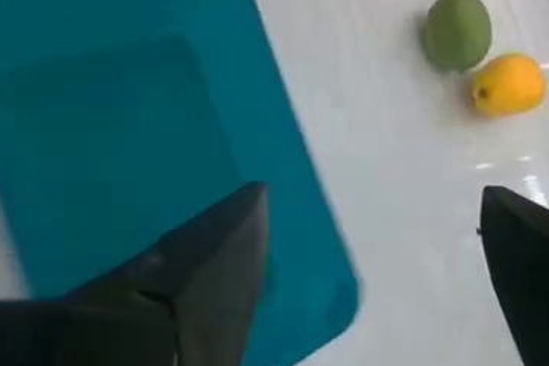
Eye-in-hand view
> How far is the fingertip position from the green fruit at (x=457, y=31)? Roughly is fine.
About 28 cm.
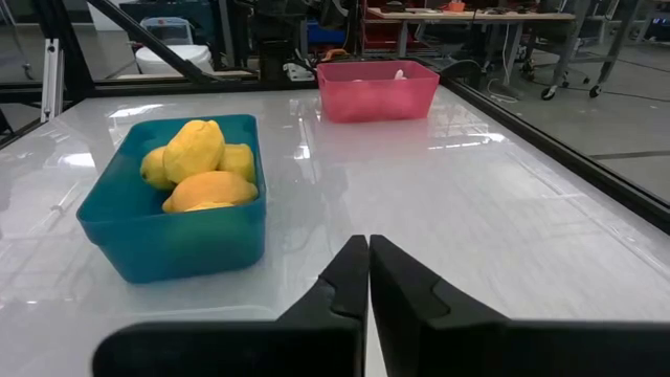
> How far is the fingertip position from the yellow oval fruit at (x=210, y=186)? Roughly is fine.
About 22 cm.
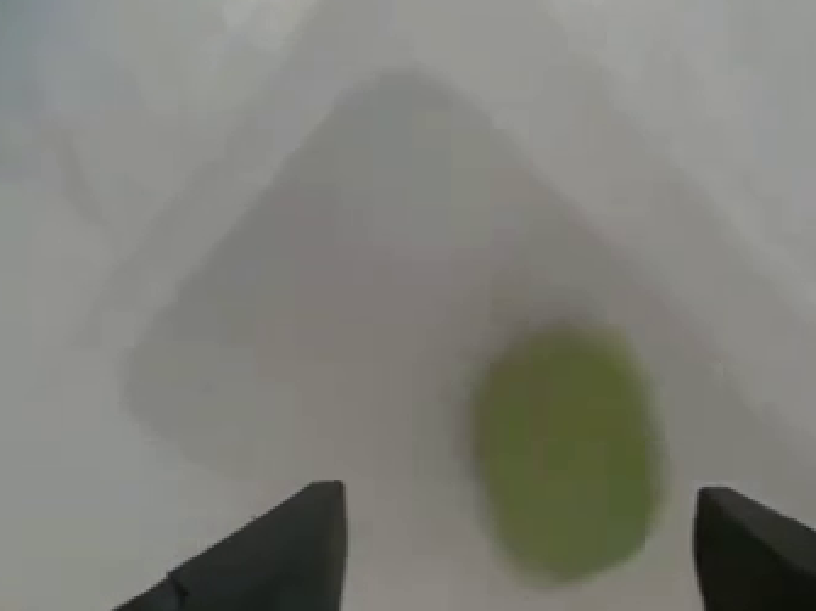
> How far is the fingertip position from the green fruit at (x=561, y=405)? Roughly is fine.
About 10 cm.
